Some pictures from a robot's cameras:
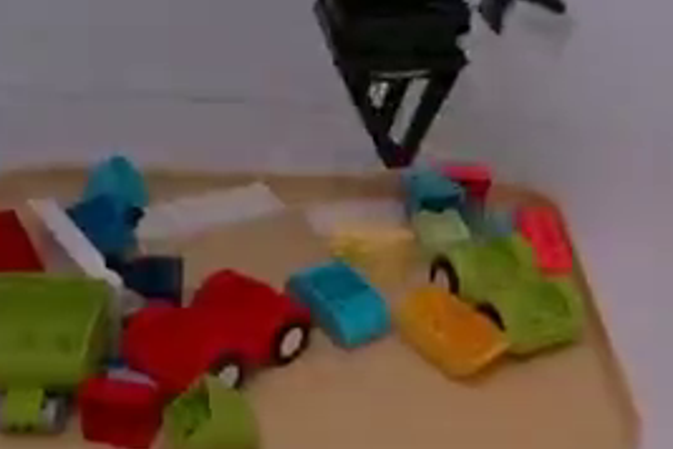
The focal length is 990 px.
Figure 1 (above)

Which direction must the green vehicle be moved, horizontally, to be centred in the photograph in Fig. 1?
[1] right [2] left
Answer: 2
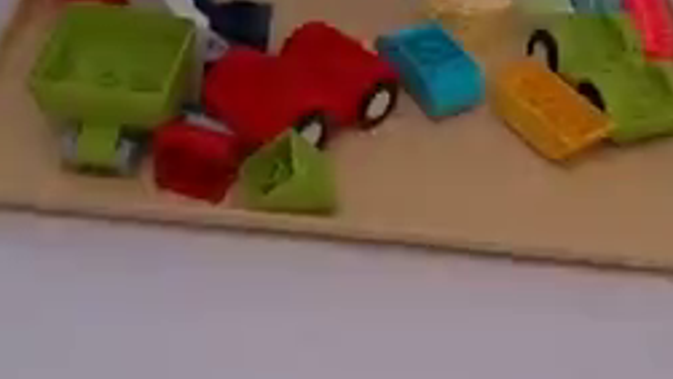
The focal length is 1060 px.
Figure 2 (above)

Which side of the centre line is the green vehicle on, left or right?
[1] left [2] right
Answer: 1
